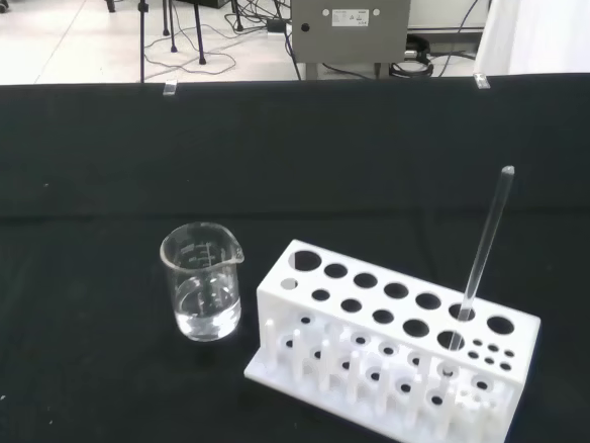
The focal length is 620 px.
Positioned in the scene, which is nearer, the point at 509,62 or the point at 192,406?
the point at 192,406

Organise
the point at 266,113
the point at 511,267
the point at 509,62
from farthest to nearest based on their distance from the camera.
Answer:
the point at 509,62, the point at 266,113, the point at 511,267

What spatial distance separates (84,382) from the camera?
56.9 centimetres

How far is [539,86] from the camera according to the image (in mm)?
988

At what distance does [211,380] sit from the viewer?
568mm

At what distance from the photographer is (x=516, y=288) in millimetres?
652

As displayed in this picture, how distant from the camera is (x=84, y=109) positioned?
0.947 m

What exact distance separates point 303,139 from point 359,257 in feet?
0.829

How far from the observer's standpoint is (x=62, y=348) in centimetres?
59.9

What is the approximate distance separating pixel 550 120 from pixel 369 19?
5.120 feet

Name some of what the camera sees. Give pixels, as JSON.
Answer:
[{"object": "clear glass rod", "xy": [485, 243]}, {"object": "white test tube rack", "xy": [391, 354]}]

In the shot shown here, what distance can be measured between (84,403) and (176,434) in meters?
0.092

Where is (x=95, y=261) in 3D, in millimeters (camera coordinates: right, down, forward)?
(-222, 45, 692)

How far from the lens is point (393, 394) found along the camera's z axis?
544mm

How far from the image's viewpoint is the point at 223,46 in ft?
9.240

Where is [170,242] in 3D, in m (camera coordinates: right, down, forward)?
(-0.116, 0.019, 0.577)

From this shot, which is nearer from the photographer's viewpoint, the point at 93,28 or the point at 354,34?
the point at 354,34

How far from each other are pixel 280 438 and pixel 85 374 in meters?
0.193
